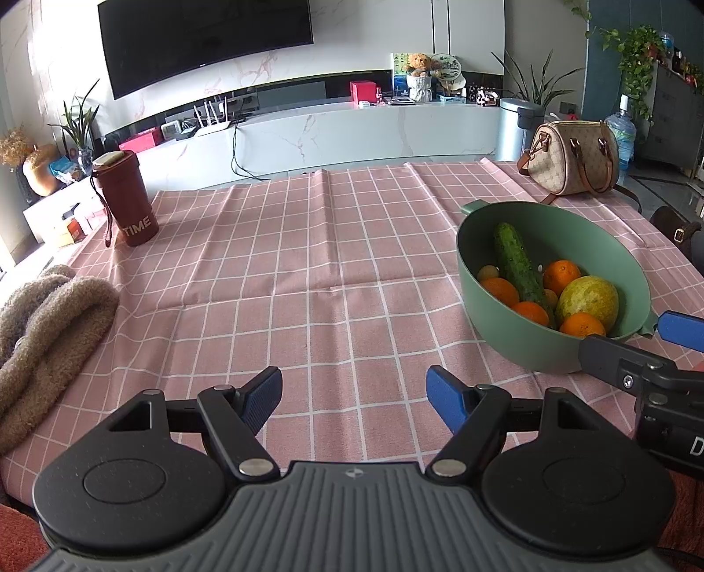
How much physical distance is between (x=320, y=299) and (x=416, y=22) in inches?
74.33

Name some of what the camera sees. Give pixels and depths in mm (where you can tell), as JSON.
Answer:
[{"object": "brown tumbler marked TIME", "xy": [128, 203], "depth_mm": 425}, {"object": "fuzzy beige cloth", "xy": [44, 326]}]

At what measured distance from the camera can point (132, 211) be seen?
43.7 cm

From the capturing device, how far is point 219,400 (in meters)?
0.09

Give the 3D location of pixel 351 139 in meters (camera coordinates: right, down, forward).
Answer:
(-0.014, -0.814, 1.603)

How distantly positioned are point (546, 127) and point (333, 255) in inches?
16.97

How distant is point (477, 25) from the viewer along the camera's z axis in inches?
53.92

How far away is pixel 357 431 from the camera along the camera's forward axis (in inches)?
9.17

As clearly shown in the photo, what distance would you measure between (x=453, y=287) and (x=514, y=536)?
31.3 centimetres

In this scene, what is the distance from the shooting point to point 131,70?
1185mm

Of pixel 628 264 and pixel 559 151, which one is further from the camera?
pixel 559 151

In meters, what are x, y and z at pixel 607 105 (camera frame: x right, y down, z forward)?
(1.991, -1.480, 1.671)

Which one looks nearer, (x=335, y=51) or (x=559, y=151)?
(x=559, y=151)

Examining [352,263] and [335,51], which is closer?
[352,263]

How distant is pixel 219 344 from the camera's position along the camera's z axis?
305 mm

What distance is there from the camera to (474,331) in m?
0.29

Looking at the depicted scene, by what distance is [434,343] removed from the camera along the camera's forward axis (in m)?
0.29

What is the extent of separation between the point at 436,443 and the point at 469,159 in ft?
5.90
